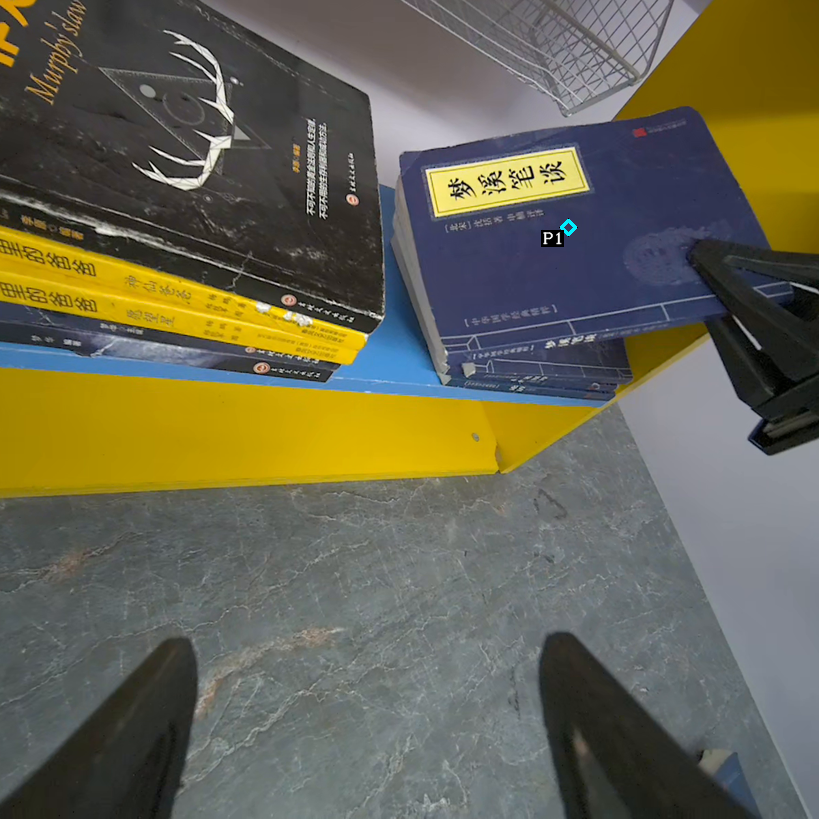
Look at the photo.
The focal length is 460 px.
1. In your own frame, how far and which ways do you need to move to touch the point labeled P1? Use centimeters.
right by 12.4, up by 5.3 and forward by 21.7
